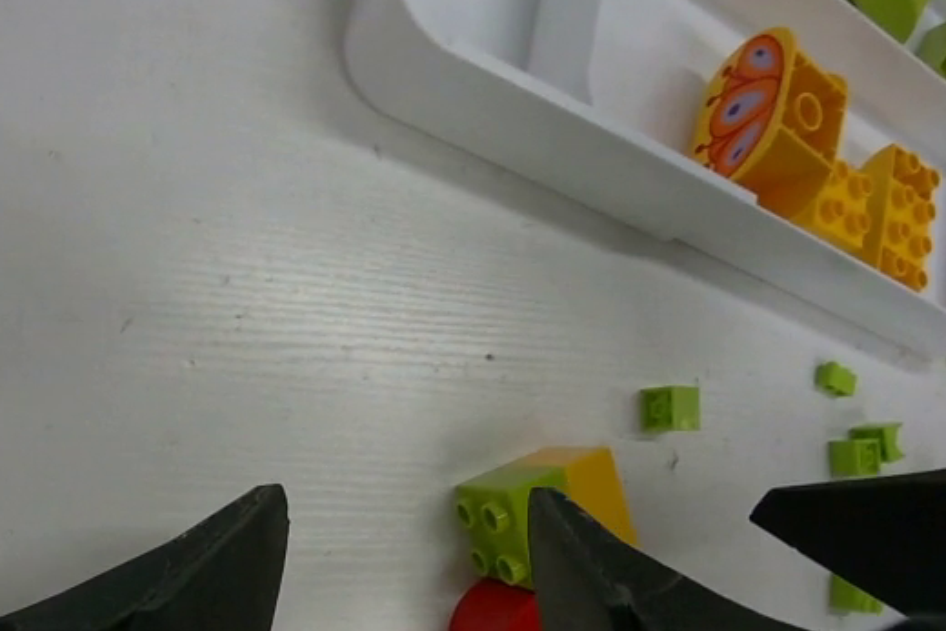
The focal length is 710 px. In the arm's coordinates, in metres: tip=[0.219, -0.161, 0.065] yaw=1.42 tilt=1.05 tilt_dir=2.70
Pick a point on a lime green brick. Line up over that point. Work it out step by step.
Lime green brick: at (668, 408)
Going straight down, the gripper lands at: (326, 496)
Gap right in the picture ~ 0.121 m
Gap up in the picture ~ 0.030 m
Picture right, in the arm's axes = (cos(yaw), sin(yaw)) = (cos(1.42), sin(1.42)) = (0.150, 0.989)
Picture up, in the arm's axes = (-sin(yaw), cos(yaw)) = (-0.989, 0.150)
Move = gap right * picture right + gap up * picture up = 0.121 * (0.150, 0.989) + 0.030 * (-0.989, 0.150) = (-0.012, 0.124) m
Goal = tip + move = (0.219, -0.161) + (-0.012, 0.124) = (0.207, -0.037) m
Length of the move = sqrt((-0.012)**2 + 0.124**2) = 0.125 m
Lined up before the move (within 0.02 m)? 0.125 >= 0.02, so no
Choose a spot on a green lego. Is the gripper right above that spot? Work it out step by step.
Green lego: at (495, 499)
Going straight down, the gripper lands at: (326, 496)
Gap right in the picture ~ 0.043 m
Gap up in the picture ~ -0.002 m
Picture right, in the arm's axes = (cos(yaw), sin(yaw)) = (cos(1.42), sin(1.42)) = (0.150, 0.989)
Picture up, in the arm's axes = (-sin(yaw), cos(yaw)) = (-0.989, 0.150)
Move = gap right * picture right + gap up * picture up = 0.043 * (0.150, 0.989) + (-0.002) * (-0.989, 0.150) = (0.008, 0.042) m
Goal = tip + move = (0.219, -0.161) + (0.008, 0.042) = (0.227, -0.119) m
Length of the move = sqrt(0.008**2 + 0.042**2) = 0.043 m
Lined up (within 0.02 m)? 0.043 >= 0.02, so no
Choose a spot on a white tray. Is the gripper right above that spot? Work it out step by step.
White tray: at (619, 50)
Going straight down, the gripper lands at: (326, 496)
Gap right in the picture ~ 0.107 m
Gap up in the picture ~ 0.161 m
Picture right, in the arm's axes = (cos(yaw), sin(yaw)) = (cos(1.42), sin(1.42)) = (0.150, 0.989)
Picture up, in the arm's axes = (-sin(yaw), cos(yaw)) = (-0.989, 0.150)
Move = gap right * picture right + gap up * picture up = 0.107 * (0.150, 0.989) + 0.161 * (-0.989, 0.150) = (-0.143, 0.130) m
Goal = tip + move = (0.219, -0.161) + (-0.143, 0.130) = (0.076, -0.031) m
Length of the move = sqrt((-0.143)**2 + 0.130**2) = 0.193 m
Lined up (within 0.02 m)? 0.193 >= 0.02, so no
